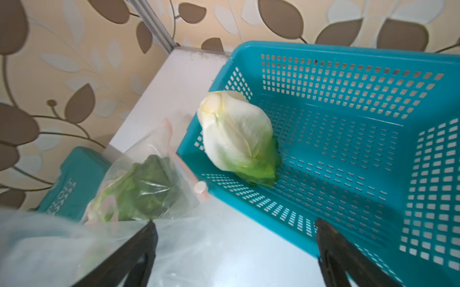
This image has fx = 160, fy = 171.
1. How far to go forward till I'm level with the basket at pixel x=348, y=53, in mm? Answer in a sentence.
The basket at pixel x=348, y=53 lies ahead of the gripper tips, along the gripper axis, by 201 millimeters.
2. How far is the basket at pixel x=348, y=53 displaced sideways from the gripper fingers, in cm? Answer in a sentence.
Seen from the wrist camera, the basket at pixel x=348, y=53 is offset from the fingertips by 16.5 centimeters to the right.
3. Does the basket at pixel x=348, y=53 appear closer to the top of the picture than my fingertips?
Yes.
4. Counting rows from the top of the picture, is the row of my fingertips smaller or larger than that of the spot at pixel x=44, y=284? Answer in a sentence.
The row number is smaller for the fingertips.
